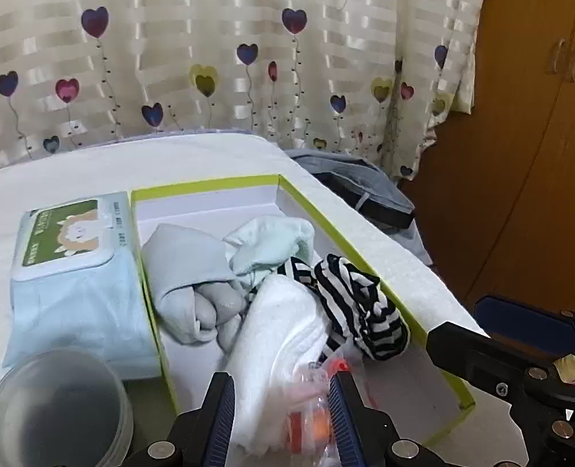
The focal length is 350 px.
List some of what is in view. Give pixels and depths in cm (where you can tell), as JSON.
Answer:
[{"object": "translucent cup", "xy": [59, 417], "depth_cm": 11.7}, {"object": "pale mint sock", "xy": [274, 241], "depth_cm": 23.9}, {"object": "wooden wardrobe", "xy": [567, 129]}, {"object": "white folded cloth", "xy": [280, 336], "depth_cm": 18.4}]

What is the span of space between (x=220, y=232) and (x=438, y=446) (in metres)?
0.248

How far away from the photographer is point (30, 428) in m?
0.103

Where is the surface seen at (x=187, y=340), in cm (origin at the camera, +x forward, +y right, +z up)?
(20.0, -6.0, -6.3)

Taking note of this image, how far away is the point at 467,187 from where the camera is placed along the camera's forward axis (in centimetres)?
92.3

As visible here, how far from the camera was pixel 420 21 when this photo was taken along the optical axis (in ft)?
2.469

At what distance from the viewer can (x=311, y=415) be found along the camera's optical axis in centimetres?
14.4

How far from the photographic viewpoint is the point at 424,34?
2.506 feet

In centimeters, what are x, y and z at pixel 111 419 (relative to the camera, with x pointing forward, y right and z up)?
(12.2, -7.5, -7.6)

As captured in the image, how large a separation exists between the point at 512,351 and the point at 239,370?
127 millimetres

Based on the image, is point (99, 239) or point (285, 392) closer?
point (285, 392)

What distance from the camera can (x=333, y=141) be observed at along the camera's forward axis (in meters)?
0.916

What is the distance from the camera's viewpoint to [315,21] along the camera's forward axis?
0.722 meters

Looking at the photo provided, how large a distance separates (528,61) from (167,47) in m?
0.835

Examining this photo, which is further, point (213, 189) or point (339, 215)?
point (339, 215)

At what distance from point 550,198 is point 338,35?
0.640 metres

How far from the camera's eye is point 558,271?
695mm

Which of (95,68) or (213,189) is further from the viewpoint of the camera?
(95,68)
